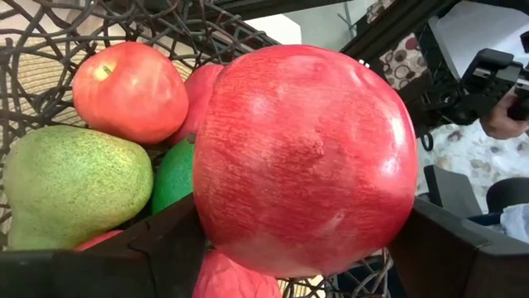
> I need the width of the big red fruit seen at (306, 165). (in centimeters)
6.6cm.
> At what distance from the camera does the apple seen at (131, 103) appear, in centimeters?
17.0cm.
